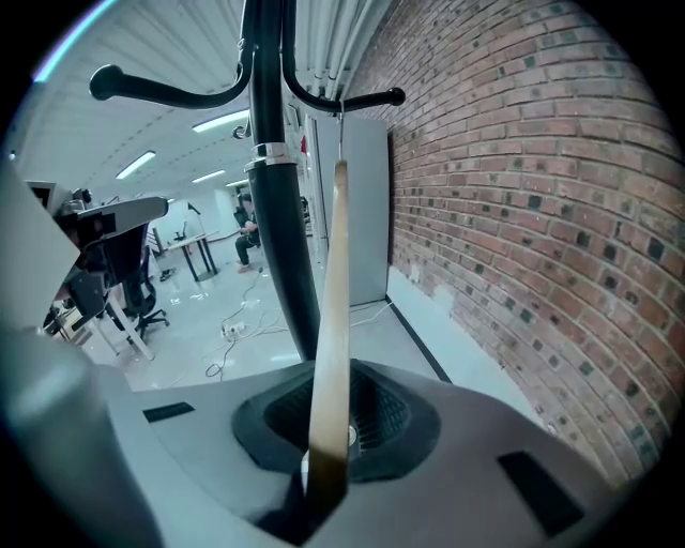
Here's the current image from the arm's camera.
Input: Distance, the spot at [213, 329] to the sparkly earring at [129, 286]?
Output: I don't see the sparkly earring anywhere in the frame.
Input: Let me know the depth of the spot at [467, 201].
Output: Roughly 0.55 metres.
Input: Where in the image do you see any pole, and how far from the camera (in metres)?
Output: [280, 234], 0.15 metres
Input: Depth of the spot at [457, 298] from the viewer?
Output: Approximately 0.71 metres.
